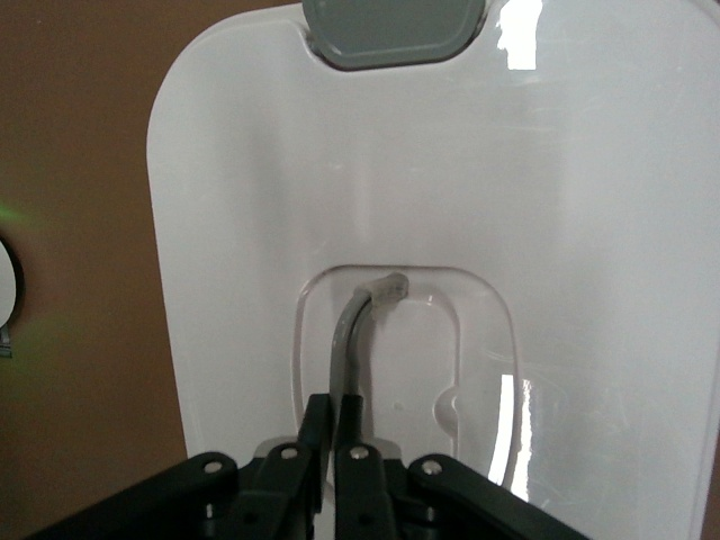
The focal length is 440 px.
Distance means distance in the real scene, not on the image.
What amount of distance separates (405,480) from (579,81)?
0.184 metres

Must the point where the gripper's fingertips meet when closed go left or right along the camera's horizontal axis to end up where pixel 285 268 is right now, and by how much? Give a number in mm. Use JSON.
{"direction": "left", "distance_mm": 35}

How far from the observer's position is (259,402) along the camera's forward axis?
0.904 feet

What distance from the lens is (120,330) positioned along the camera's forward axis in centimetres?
45.6

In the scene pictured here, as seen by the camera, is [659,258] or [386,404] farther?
[386,404]

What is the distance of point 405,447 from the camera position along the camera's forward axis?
244 millimetres

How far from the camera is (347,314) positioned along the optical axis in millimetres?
183

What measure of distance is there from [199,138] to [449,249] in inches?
6.15

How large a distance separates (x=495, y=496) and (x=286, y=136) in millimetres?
193

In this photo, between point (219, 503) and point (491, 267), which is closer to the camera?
point (219, 503)

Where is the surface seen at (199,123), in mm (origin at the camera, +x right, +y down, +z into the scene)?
(-94, -87, 250)

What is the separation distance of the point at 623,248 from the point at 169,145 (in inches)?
10.06

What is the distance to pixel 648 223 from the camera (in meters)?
0.193

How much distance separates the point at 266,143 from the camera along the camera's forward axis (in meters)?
0.233

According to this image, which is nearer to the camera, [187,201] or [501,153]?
[501,153]

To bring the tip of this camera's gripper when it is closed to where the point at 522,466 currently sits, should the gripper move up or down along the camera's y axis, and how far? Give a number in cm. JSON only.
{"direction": "down", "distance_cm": 3.8}

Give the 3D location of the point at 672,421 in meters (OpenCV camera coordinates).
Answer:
(0.145, 0.069, 0.203)

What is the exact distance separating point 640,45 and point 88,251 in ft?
1.654

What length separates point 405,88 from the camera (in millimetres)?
210

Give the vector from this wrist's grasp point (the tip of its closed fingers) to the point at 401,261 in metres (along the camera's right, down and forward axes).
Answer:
(0.031, -0.069, 0.072)

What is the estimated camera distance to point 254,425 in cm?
28.1

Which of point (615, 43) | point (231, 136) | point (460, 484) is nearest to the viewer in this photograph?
point (460, 484)

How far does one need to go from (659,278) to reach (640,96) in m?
0.080

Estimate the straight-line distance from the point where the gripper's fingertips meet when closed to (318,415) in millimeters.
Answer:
25

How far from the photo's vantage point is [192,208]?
10.43 inches

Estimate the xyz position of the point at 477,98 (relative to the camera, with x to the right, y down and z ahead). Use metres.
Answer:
(0.054, -0.084, 0.206)

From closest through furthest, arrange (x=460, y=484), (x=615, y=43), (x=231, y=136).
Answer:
(x=460, y=484) → (x=615, y=43) → (x=231, y=136)
